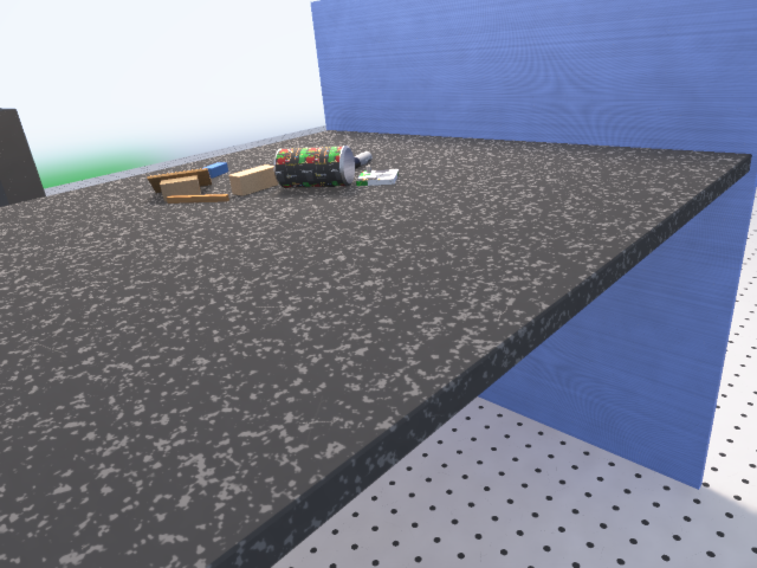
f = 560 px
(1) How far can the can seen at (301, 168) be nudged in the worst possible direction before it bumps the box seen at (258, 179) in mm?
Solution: about 18 mm
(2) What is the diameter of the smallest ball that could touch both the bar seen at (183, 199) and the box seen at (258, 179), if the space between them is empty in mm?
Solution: about 26 mm
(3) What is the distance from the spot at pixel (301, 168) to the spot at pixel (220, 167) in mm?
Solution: about 278 mm
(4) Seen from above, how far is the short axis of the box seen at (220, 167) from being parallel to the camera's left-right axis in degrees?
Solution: about 25 degrees
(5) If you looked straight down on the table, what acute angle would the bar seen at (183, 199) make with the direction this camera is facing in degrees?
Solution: about 75 degrees
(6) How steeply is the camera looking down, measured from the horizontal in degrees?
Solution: about 24 degrees
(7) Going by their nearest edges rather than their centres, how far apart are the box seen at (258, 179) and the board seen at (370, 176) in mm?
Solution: about 147 mm
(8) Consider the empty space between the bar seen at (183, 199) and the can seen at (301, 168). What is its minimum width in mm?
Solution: about 82 mm
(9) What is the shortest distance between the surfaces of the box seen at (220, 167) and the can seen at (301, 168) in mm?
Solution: about 198 mm
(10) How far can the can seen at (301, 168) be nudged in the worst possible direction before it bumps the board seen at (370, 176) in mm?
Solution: about 8 mm
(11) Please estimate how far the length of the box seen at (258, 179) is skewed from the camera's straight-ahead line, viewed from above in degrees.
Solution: about 43 degrees
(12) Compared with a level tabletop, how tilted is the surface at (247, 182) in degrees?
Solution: about 90 degrees
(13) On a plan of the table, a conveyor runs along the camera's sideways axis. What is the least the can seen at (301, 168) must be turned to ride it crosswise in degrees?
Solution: about 73 degrees
